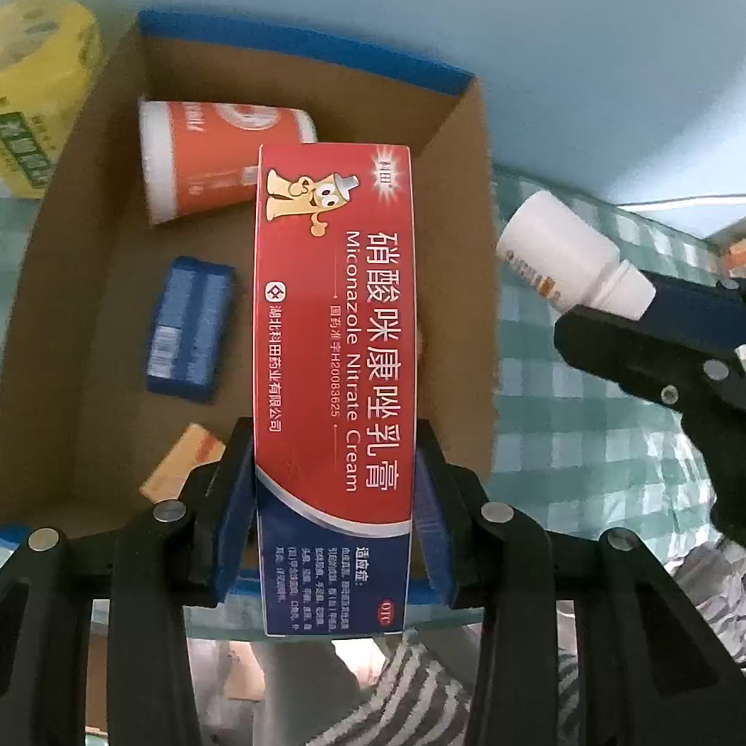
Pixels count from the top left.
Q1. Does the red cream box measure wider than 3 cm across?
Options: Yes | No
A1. Yes

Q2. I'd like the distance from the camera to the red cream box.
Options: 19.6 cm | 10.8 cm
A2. 10.8 cm

